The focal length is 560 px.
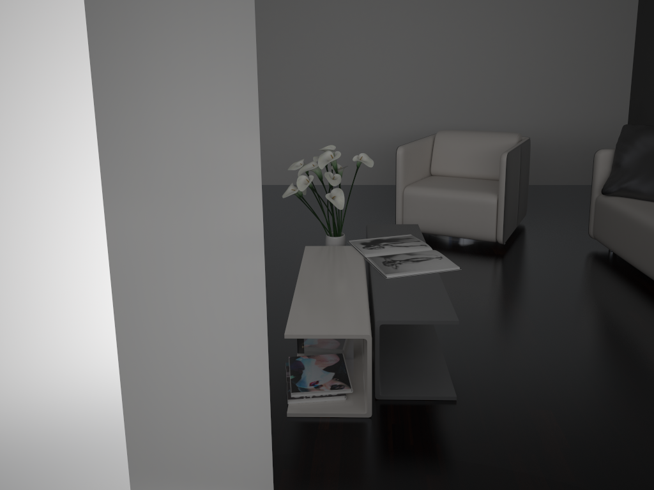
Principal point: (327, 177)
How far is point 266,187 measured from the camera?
5.80 meters

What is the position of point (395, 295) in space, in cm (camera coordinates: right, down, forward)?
(27, 47, 223)

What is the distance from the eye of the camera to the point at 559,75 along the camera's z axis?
217 inches

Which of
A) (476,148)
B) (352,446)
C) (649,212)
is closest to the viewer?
(352,446)

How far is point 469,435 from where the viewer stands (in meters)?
1.87

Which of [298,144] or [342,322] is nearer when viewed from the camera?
[342,322]

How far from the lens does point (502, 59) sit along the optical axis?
5.52m

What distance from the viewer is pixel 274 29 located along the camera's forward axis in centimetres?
563

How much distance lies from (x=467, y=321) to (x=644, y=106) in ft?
22.6

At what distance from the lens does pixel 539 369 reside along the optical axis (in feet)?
7.44

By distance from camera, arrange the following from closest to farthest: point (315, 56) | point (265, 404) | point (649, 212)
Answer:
1. point (265, 404)
2. point (649, 212)
3. point (315, 56)

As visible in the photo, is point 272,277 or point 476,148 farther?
point 476,148

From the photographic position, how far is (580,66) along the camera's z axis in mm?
5479

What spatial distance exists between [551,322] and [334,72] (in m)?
3.61

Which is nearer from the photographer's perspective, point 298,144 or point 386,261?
point 386,261

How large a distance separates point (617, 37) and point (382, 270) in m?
4.26

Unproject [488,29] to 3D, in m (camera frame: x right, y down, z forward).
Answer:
(1.57, -1.45, 5.48)

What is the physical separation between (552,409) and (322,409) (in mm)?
815

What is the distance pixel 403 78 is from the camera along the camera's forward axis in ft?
18.5

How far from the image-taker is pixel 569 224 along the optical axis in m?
4.31

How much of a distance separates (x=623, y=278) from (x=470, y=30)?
10.0 feet

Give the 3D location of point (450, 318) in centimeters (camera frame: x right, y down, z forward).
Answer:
(44, 51, 202)

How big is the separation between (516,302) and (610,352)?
1.87 ft
